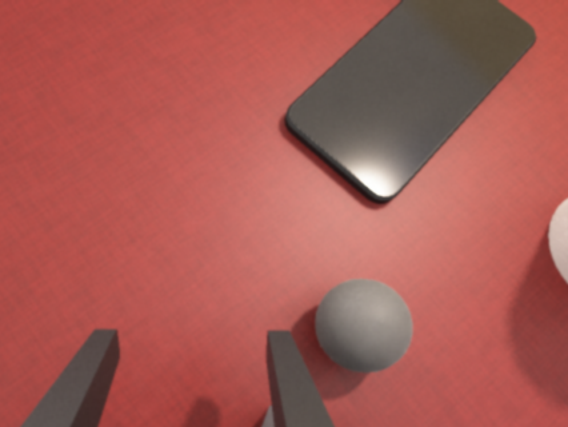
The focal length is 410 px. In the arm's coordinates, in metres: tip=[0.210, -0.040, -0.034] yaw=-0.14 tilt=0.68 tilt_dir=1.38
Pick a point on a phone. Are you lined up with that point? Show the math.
Phone: pixel (407, 90)
Going straight down, the gripper lands at: (195, 347)
Error right in the image ≈ 0.110 m
Error up in the image ≈ 0.137 m
Image right, in the arm's axes = (cos(yaw), sin(yaw)) = (cos(-0.14), sin(-0.14)) = (0.990, -0.140)
Image up, in the arm's axes = (-sin(yaw), cos(yaw)) = (0.140, 0.990)
Move = error right × image right + error up × image up = 0.110 × (0.990, -0.140) + 0.137 × (0.140, 0.990) = (0.128, 0.120) m
Target = tip + move = (0.210, -0.040) + (0.128, 0.120) = (0.338, 0.080) m
Length of the move = √(0.128² + 0.120²) = 0.175 m
Lined up (within 0.02 m)? 0.175 ≥ 0.02, so no
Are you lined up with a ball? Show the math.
Ball: pixel (363, 326)
Going straight down, the gripper lands at: (195, 347)
Error right in the image ≈ 0.065 m
Error up in the image ≈ 0.007 m
Image right, in the arm's axes = (cos(yaw), sin(yaw)) = (cos(-0.14), sin(-0.14)) = (0.990, -0.140)
Image up, in the arm's axes = (-sin(yaw), cos(yaw)) = (0.140, 0.990)
Move = error right × image right + error up × image up = 0.065 × (0.990, -0.140) + 0.007 × (0.140, 0.990) = (0.065, -0.002) m
Target = tip + move = (0.210, -0.040) + (0.065, -0.002) = (0.275, -0.042) m
Length of the move = √(0.065² + (-0.002)²) = 0.065 m
Lined up (within 0.02 m)? 0.065 ≥ 0.02, so no
